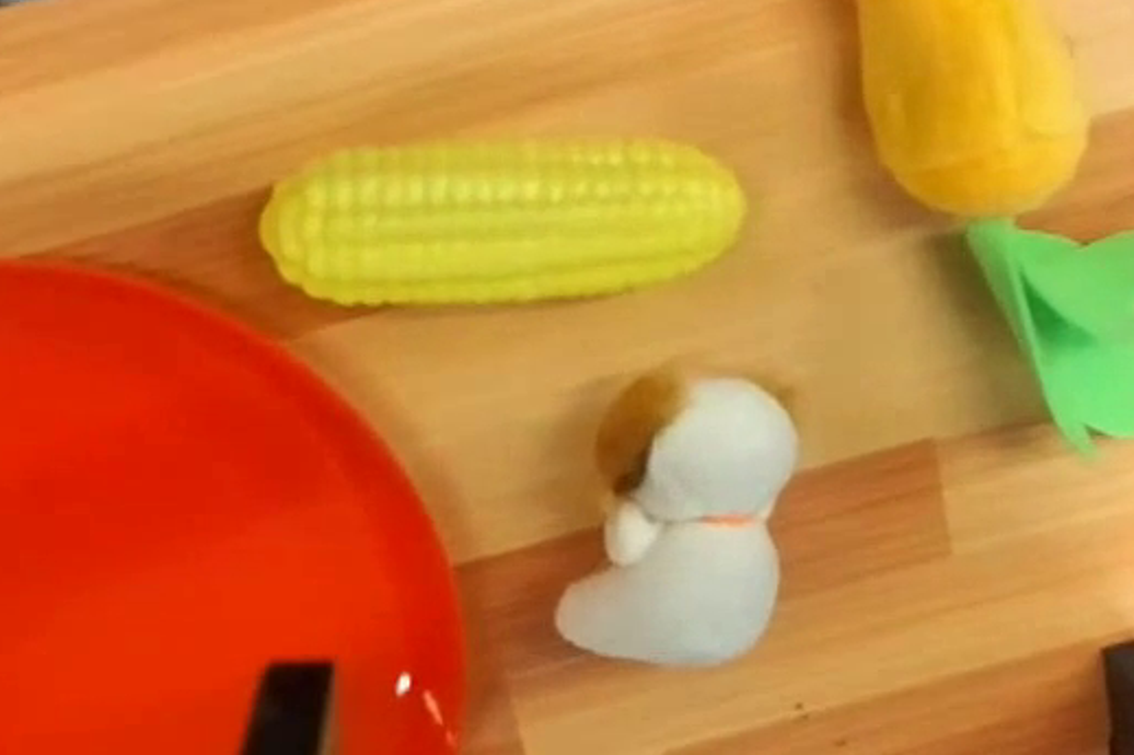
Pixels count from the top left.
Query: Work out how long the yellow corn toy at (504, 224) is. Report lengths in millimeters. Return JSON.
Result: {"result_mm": 94}
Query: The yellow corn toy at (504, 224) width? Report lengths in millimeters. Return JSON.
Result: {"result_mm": 30}
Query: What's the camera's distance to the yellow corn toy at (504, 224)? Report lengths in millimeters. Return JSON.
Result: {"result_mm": 301}
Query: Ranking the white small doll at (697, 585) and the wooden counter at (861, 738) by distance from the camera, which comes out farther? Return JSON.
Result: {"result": "wooden counter"}
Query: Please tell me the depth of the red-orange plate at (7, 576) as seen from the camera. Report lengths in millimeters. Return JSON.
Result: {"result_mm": 349}
